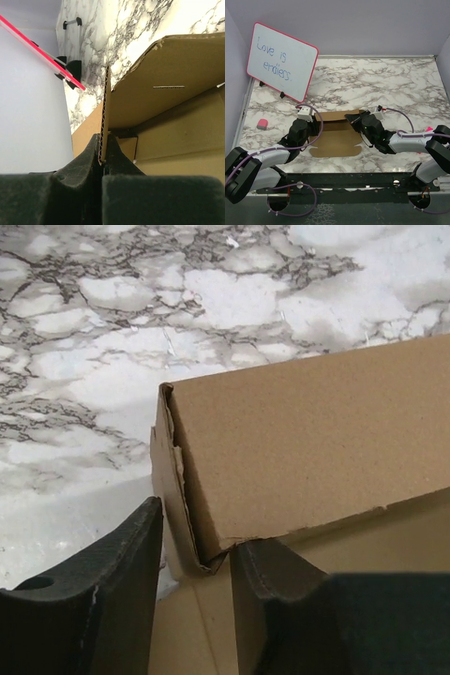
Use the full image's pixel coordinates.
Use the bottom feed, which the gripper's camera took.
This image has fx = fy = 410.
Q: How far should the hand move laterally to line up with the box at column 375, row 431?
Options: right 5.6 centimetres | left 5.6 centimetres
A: right 5.6 centimetres
